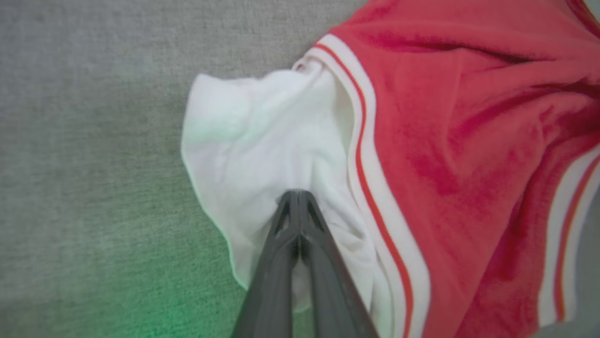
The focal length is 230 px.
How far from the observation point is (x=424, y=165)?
10.5 cm

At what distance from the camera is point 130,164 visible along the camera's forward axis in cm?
8.7

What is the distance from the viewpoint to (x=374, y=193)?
0.097m

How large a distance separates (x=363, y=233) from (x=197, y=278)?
0.068 metres

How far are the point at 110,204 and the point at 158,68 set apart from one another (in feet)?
0.187

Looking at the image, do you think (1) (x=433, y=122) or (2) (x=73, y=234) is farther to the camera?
(1) (x=433, y=122)

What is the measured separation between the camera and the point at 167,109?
93 millimetres

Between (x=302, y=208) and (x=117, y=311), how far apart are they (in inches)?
3.01

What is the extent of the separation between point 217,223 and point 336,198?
0.048m

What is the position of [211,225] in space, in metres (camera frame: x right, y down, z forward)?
(-0.034, 0.025, 0.090)

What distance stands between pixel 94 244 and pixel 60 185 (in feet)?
0.081

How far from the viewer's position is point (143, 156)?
0.088 m

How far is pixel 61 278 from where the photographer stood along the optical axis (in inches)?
3.03

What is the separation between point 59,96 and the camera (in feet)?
0.279

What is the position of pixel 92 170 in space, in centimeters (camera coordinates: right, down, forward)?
(-7.7, 0.3, 8.4)

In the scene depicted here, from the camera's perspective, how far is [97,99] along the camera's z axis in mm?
88

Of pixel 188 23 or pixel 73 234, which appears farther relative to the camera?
pixel 188 23

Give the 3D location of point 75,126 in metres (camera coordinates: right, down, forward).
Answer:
(-0.084, -0.014, 0.084)

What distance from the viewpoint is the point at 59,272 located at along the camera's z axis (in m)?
0.077

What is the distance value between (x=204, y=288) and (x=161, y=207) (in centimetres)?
3.5
